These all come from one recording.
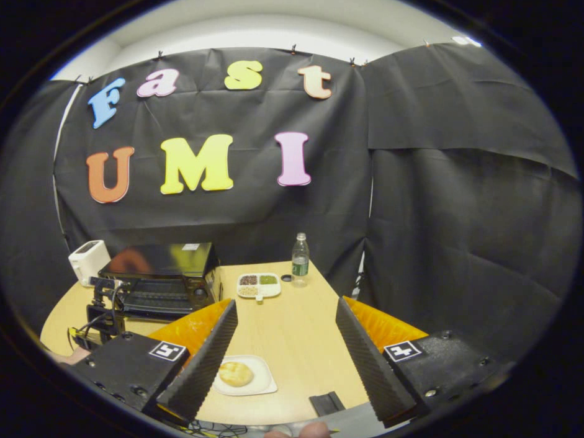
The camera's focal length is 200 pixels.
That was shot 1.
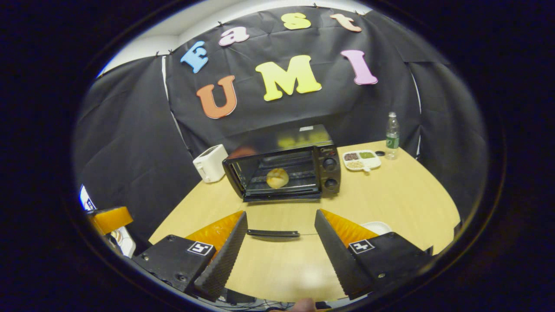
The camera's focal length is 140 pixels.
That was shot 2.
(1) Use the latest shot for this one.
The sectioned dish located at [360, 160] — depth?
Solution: 20.1 inches
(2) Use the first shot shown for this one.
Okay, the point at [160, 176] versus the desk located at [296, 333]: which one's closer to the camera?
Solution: the desk located at [296, 333]
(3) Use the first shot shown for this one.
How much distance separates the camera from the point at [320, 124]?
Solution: 36.9 inches
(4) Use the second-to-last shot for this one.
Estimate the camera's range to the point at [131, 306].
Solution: 15.9 inches
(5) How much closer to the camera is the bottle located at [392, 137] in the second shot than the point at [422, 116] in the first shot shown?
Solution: 8.7 inches
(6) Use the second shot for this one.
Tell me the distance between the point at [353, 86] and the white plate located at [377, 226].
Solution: 32.6 inches
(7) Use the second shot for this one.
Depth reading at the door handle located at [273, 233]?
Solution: 11.9 inches
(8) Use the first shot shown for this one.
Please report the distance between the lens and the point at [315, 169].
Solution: 39.2 inches
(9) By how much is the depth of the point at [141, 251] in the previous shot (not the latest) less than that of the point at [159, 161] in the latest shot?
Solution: 7.8 inches
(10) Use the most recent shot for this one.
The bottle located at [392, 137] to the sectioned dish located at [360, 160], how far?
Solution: 7.4 inches
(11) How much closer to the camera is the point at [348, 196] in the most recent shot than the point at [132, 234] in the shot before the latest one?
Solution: 14.6 inches
